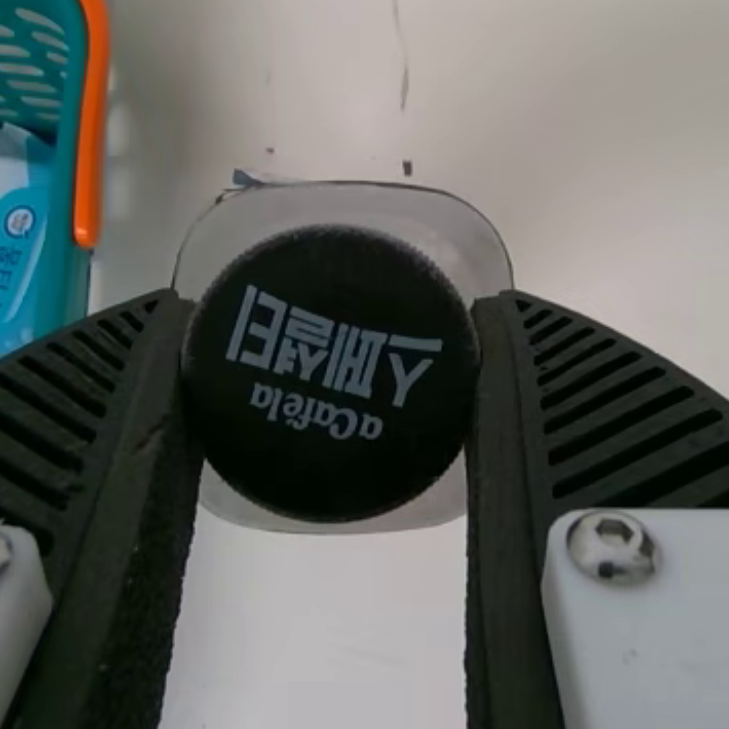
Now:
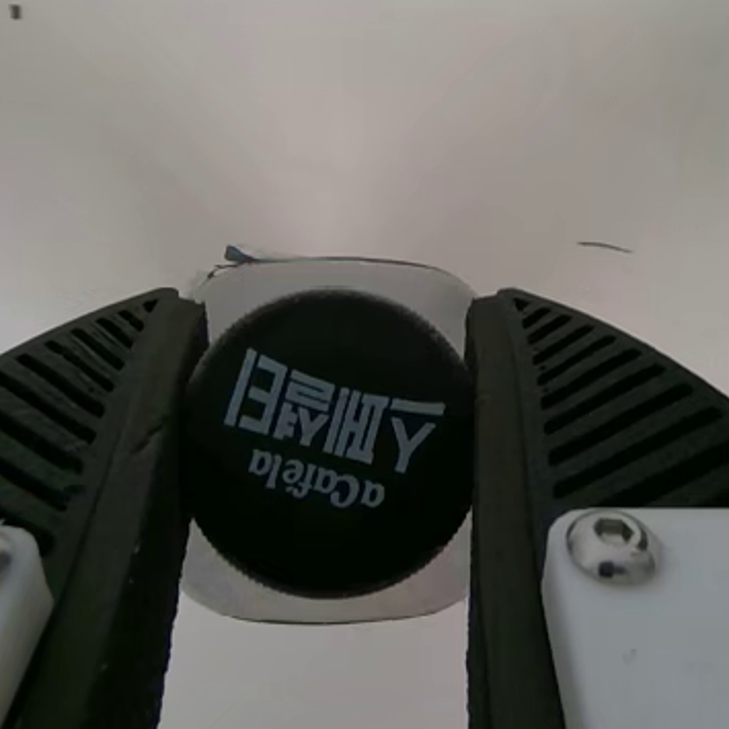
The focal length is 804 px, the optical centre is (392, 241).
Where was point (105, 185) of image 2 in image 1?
hidden
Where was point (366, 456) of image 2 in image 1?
moved
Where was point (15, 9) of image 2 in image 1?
[407, 165]
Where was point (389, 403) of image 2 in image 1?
moved
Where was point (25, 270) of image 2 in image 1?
hidden
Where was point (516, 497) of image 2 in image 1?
on the gripper
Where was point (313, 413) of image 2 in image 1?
moved
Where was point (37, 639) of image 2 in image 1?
on the gripper
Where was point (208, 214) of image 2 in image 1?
hidden
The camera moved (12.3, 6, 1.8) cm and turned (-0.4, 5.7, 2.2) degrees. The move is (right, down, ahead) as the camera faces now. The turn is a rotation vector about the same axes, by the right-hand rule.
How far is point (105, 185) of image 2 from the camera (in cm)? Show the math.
Same point in image 1: hidden, so can't triangulate
Estimated depth: about 31.5 cm
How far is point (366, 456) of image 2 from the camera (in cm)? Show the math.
Same point in image 1: it moved, so can't triangulate
Estimated depth: about 10.3 cm
